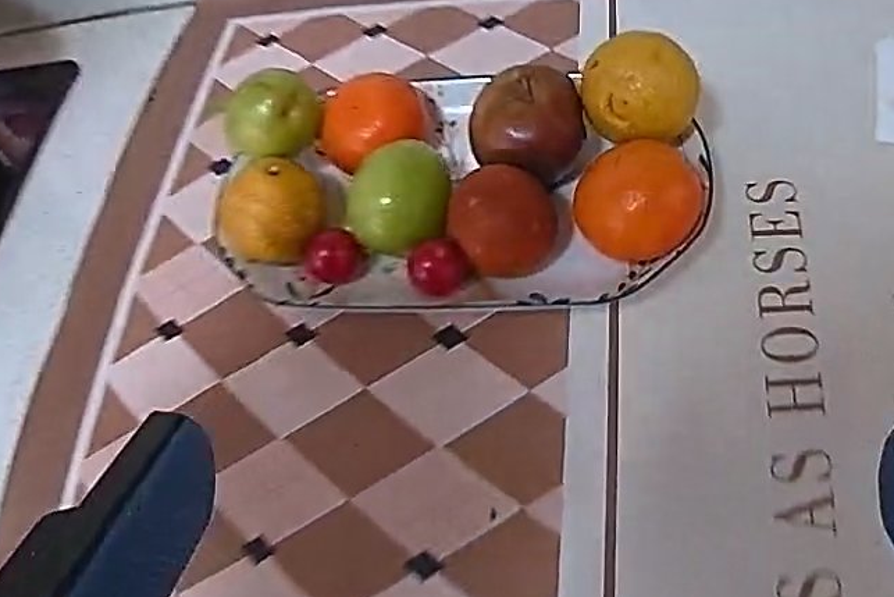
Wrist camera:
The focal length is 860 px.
### Taking x to grow rightward, would the offset dx = x_object - x_centre for the yellow lemon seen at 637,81 be negative or positive?
A. positive B. negative
A

### After a quarter turn clockwise of the image, which of the round red fruit seen at 437,269 or the yellow lemon lies closer to the left edge?
A. the round red fruit B. the yellow lemon
A

### Suppose a coordinate system puts the round red fruit seen at 437,269 at a lower x than the yellow lemon. Toward which image side, left or right, does x increase?
A. left B. right
B

